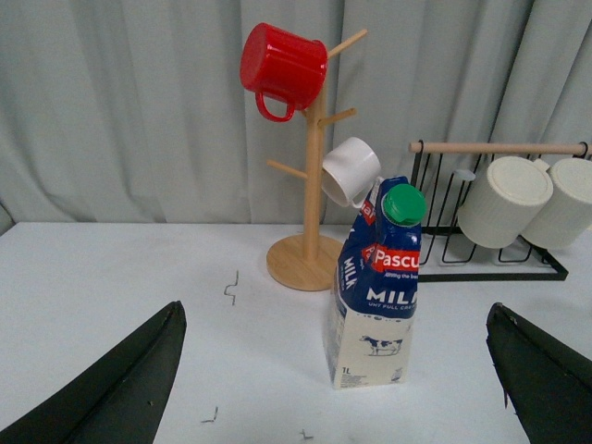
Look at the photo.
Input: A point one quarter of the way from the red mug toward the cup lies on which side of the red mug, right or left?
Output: right
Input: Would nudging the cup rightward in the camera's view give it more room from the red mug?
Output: yes
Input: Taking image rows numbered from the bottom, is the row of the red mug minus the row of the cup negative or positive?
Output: positive
